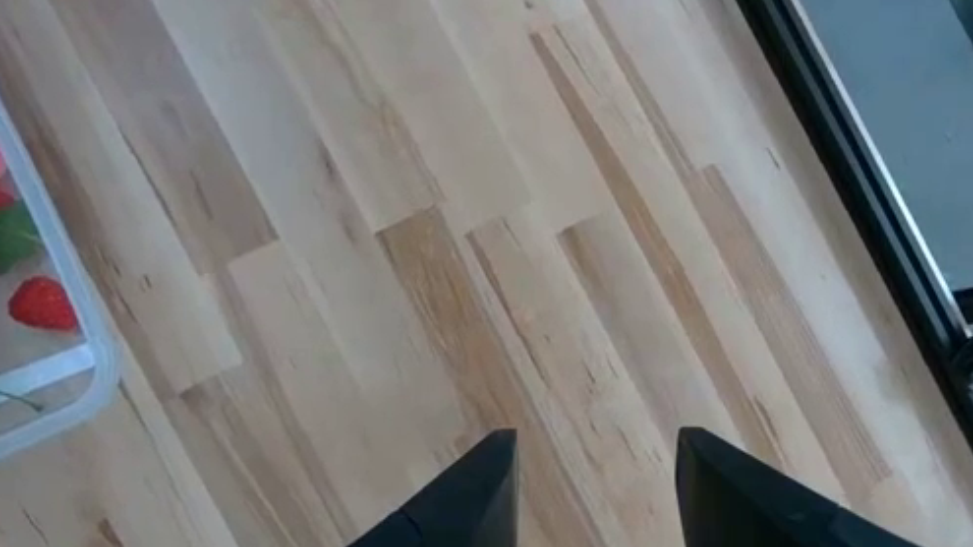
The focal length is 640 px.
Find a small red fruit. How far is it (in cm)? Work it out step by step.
Pixel: (42, 307)
Edges: (42, 327), (47, 278)
Size in the image = sqrt((47 - 42)^2 + (327 - 278)^2) = 49 px
Real size: about 2.3 cm
Distance = focal length * real size / size in the image = 640 * 2.3 / 49 = 30.0 cm
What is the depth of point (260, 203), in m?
0.336
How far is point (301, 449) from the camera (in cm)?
32.8
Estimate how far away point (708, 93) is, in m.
0.401
